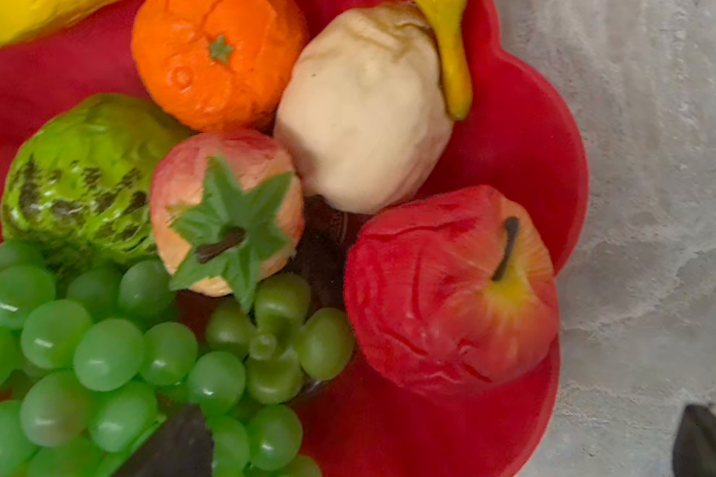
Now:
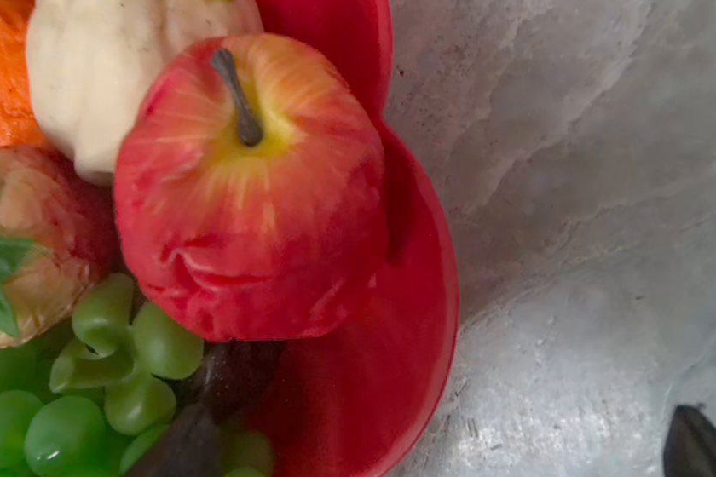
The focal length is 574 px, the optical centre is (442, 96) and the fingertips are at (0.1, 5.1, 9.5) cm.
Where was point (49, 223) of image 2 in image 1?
[291, 225]
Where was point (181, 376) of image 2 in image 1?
[320, 378]
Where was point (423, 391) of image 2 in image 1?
[493, 473]
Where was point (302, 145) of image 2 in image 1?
[534, 304]
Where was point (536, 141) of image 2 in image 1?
[575, 322]
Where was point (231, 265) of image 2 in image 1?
[486, 368]
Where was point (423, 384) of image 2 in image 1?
[494, 468]
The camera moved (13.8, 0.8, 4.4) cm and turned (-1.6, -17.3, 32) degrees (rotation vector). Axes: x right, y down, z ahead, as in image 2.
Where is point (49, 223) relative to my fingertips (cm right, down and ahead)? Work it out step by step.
Same point in image 1: (291, 225)
Lens distortion: small
With the camera's turn undone = (291, 225) rotated by (1.6, 17.3, -32) degrees = (544, 220)
Disparity in x = 544 − 49 = 495 px
Pixels from centre = 544 − 442 = 102 px
Depth = (focal length × move right − pixels from centre × move ahead) ÷ disparity = (574 × 13.8 − 102 × 4.4) ÷ 495 = (7921.2 − 448.8) ÷ 495 = 7472.4 ÷ 495 = 15.1 cm
Right of the camera ≈ -10.4 cm
Down from the camera ≈ 3.1 cm
From the fingertips = (right, down, depth) − fingertips = (-10.4, 3.1, 15.1) − (0.1, 5.1, 9.5) = (-10.5, -2.0, 5.6) cm
Between the fingers? no
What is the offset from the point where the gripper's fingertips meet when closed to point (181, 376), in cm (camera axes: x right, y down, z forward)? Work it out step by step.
Same point in image 1: (320, 378)
Lens distortion: small
With the camera's turn undone = (320, 378) rotated by (1.6, 17.3, -32) degrees = (652, 339)
Disparity in x = 652 − 181 = 471 px
Pixels from centre = 652 − 442 = 210 px
Depth = (focal length × move right − pixels from centre × move ahead) ÷ disparity = (574 × 13.8 − 210 × 4.4) ÷ 471 = (7921.2 − 924) ÷ 471 = 6997.2 ÷ 471 = 14.9 cm
Right of the camera ≈ -6.8 cm
Down from the camera ≈ 6.8 cm
From the fingertips = (right, down, depth) − fingertips = (-6.8, 6.8, 14.9) − (0.1, 5.1, 9.5) = (-6.9, 1.7, 5.4) cm
Between the fingers? no
